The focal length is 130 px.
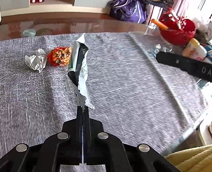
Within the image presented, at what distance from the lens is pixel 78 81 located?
11.6cm

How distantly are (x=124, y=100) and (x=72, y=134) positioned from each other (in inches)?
8.58

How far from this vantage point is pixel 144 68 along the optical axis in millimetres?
383

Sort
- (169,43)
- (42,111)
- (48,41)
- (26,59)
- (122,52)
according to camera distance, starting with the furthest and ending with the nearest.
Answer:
(169,43)
(122,52)
(48,41)
(26,59)
(42,111)

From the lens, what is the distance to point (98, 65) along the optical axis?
332 mm

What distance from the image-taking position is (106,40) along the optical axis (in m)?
0.408

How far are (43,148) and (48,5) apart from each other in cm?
151.0

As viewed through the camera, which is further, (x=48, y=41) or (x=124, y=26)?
(x=124, y=26)

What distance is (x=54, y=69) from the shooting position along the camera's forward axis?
0.923 ft

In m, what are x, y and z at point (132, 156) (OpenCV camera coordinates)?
(0.018, 0.044, 0.073)

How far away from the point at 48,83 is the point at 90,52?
15.0 cm

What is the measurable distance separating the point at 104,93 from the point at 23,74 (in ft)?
0.611

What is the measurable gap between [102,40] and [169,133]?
33.3 cm

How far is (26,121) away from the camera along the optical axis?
197 mm

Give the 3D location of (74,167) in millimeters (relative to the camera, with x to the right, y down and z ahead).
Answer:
(-45, 132, 179)

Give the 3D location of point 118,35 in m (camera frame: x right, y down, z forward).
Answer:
(0.049, -0.182, 0.456)

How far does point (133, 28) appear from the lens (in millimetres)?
545

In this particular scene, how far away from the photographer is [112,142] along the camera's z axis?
7.5 cm

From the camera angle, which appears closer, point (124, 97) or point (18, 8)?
point (124, 97)

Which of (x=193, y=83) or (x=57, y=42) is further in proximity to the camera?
(x=193, y=83)

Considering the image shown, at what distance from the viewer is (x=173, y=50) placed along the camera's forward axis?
0.539m

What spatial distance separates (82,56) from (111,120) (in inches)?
6.46

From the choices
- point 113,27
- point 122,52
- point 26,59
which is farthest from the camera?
point 113,27
